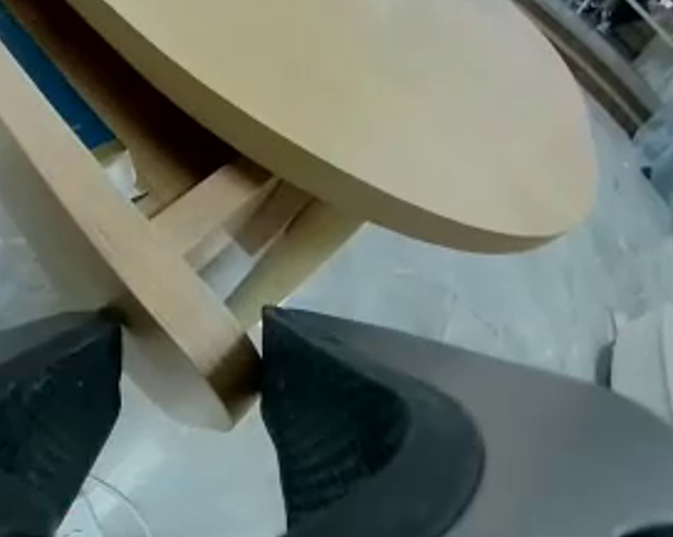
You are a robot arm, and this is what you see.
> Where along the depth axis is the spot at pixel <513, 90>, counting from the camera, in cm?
Around 22.0 centimeters.
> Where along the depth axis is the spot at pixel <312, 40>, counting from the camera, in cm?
Around 13.1 centimeters.
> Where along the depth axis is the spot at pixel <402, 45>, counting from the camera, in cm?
Around 17.0 centimeters.
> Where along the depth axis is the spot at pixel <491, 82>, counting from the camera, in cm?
Around 20.6 centimeters.
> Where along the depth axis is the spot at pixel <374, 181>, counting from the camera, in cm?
Around 11.4 centimeters.
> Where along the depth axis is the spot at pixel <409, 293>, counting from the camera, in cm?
Around 76.8 centimeters.
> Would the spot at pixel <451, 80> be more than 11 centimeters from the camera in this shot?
yes
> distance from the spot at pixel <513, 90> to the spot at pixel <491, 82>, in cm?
That's roughly 2.4 centimeters.
